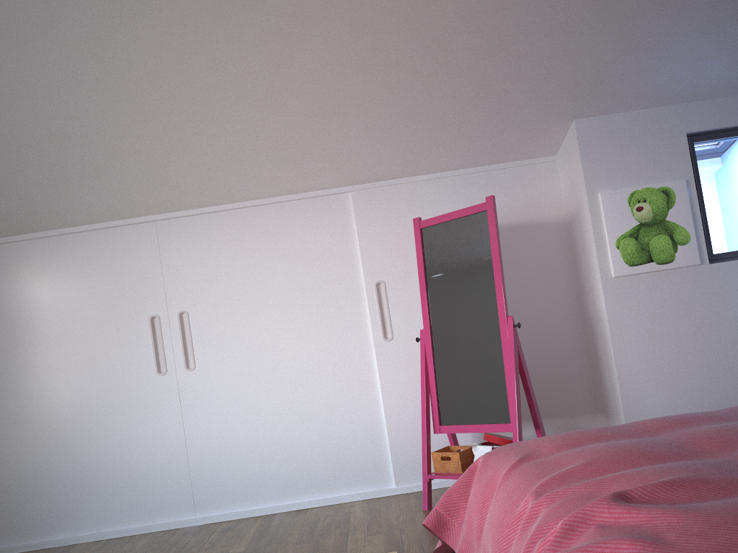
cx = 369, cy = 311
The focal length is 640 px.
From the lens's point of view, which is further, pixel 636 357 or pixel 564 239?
pixel 564 239

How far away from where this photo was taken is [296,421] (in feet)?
11.8

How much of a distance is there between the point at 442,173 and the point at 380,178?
361mm

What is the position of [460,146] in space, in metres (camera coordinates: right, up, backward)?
(0.49, 0.88, -3.39)

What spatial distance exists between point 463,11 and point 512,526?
185cm

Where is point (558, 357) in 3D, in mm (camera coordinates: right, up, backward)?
(1068, -260, -3604)

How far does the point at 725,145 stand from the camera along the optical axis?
3.35 meters

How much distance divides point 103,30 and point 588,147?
2.32 m

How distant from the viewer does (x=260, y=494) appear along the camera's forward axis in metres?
3.58

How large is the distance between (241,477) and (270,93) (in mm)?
2074

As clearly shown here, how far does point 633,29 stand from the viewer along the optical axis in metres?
2.66

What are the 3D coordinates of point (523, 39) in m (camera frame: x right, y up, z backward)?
(0.63, 1.12, -2.62)

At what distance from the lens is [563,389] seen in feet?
11.8

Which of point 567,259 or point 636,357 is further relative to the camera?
point 567,259

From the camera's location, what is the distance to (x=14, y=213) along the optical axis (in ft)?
11.1

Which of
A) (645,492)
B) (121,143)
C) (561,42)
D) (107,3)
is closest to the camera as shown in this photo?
(645,492)

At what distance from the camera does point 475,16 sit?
8.03 ft

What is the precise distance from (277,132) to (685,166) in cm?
208

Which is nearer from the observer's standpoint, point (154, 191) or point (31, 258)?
point (154, 191)

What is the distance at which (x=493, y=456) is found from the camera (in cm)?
221

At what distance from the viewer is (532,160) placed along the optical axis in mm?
3641

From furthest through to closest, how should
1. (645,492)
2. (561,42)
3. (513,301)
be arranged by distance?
(513,301)
(561,42)
(645,492)

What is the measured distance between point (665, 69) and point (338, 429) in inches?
96.8
